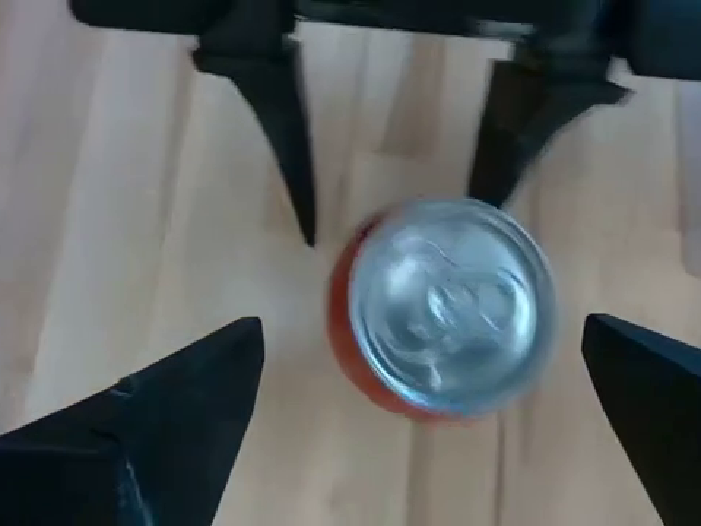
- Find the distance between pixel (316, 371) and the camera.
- 23.4 cm
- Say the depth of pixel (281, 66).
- 13.9 cm
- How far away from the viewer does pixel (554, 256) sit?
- 24.9 cm
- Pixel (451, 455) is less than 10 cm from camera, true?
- No
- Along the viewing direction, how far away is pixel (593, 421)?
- 23.8 cm
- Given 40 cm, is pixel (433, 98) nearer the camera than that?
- Yes
